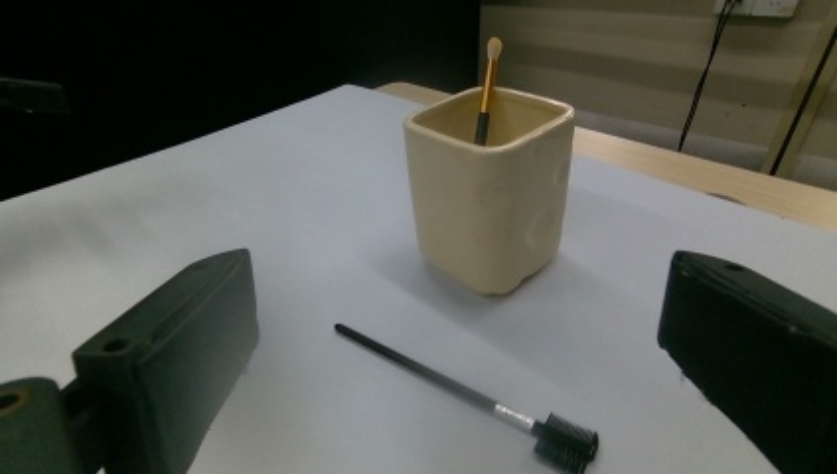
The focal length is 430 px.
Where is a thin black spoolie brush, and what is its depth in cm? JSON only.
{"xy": [464, 392], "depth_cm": 22.9}
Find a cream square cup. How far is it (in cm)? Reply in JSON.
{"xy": [490, 186], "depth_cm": 22.9}
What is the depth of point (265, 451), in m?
0.22
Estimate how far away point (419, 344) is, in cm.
26.1
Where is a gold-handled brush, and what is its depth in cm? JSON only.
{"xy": [486, 87], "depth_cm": 28.7}
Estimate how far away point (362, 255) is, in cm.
33.6
